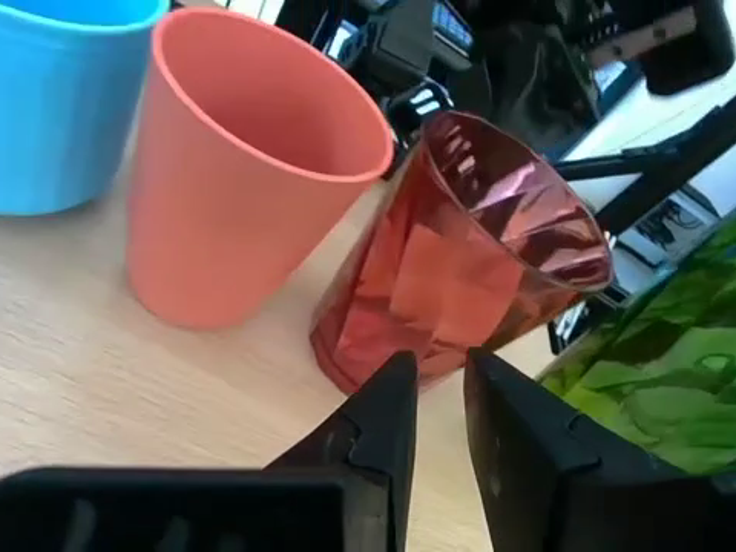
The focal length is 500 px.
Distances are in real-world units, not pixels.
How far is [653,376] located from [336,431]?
0.17 m

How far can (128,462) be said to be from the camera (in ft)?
0.55

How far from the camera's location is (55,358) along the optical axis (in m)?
0.18

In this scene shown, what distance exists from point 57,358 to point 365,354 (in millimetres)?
112

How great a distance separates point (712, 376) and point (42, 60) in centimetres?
24.3

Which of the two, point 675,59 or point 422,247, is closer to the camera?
point 422,247

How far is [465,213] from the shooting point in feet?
0.50

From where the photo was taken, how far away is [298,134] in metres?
0.20

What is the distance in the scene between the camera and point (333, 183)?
0.14 meters

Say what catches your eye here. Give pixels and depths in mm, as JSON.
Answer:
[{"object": "translucent tumbler", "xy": [460, 247], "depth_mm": 159}]

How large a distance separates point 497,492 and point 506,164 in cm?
16.2

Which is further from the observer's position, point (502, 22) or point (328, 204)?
point (502, 22)

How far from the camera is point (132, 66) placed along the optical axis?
17.1 cm

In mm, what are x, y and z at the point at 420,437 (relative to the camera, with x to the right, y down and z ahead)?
(26, 78, 237)

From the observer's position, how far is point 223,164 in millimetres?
137

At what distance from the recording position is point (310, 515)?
1.42 inches

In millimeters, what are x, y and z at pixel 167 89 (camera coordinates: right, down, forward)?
(-53, -49, 133)
